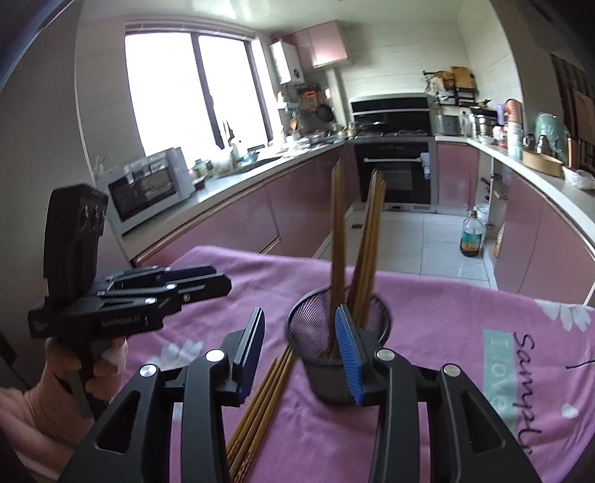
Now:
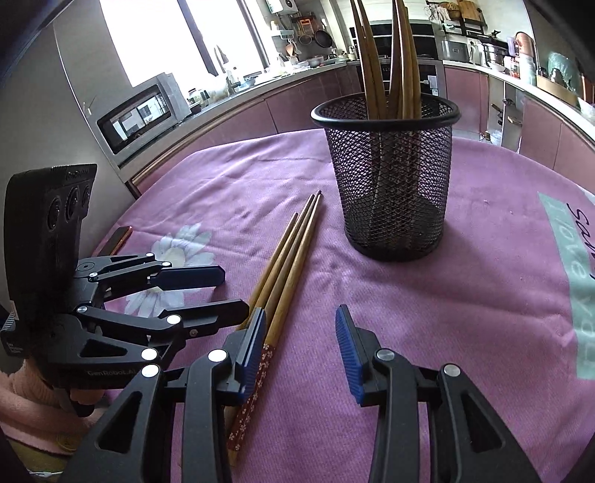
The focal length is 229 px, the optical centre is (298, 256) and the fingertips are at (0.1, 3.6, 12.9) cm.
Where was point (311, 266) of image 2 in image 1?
[282, 403]
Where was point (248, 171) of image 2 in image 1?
[242, 296]
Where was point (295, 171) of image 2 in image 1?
[279, 310]
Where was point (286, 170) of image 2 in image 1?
[272, 305]
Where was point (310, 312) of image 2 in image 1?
[278, 433]
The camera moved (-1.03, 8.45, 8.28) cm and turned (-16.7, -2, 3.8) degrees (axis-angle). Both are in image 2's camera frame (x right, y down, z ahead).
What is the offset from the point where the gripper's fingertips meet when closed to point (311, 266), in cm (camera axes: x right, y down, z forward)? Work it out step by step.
Match in image 1: (282, 403)
Lens distortion: too large to triangulate
Depth ≈ 16.5 cm
Right of the camera = (x − centre x) × depth / focal length = (311 − 298) × 16.5 / 229 = 0.9 cm
Down from the camera = (y − centre y) × depth / focal length = (266 − 256) × 16.5 / 229 = 0.7 cm
Offset = (right, down, depth) − fingertips = (0.9, 0.7, 16.5) − (0.1, 3.6, 12.9) = (0.8, -2.9, 3.6) cm
Between the fingers? no
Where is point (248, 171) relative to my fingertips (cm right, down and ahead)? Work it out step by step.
Match in image 1: (242, 296)
Lens distortion: too large to triangulate
Depth ≈ 30.9 cm
Right of the camera ≈ -7.3 cm
Down from the camera ≈ -12.5 cm
Offset = (right, down, depth) − fingertips = (-7.3, -12.5, 30.9) − (0.1, 3.6, 12.9) = (-7.4, -16.1, 18.0) cm
Between the fingers? no
